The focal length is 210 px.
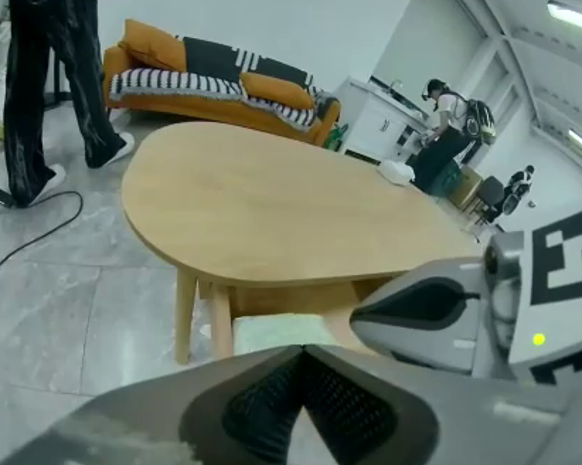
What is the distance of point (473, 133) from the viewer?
4.666ft

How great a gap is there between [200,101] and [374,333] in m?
1.55

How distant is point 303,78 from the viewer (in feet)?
5.73

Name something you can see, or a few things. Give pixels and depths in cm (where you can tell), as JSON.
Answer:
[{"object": "orange sofa", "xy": [218, 88], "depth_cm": 122.3}, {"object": "person", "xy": [51, 26]}]

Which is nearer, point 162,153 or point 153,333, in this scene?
point 162,153

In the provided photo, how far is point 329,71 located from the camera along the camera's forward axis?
1780mm

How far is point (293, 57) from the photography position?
1.63m

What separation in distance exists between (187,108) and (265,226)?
1381mm

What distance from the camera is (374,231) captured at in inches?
16.10

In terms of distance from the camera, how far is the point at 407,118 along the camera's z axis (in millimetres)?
1841

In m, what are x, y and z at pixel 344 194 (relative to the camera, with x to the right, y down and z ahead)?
(0.123, -0.086, 0.476)

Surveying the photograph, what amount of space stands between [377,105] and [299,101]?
824mm

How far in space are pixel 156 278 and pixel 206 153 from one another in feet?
1.61

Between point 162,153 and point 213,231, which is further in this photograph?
point 162,153

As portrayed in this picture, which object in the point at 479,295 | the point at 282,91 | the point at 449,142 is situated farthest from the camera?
the point at 449,142

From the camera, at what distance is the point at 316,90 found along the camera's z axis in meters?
1.72

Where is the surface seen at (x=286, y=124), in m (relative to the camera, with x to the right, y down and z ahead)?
(-0.034, -0.804, 1.486)

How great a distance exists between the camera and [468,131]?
57.17 inches
